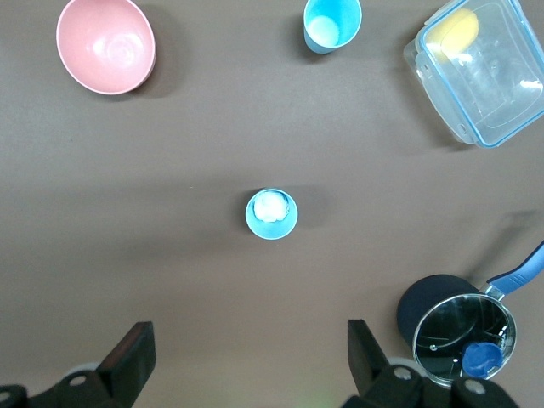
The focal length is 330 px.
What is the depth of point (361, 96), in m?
0.533
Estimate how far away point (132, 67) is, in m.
0.509
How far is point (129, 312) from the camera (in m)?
0.606
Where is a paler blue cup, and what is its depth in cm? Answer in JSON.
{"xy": [331, 20], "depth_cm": 50.4}
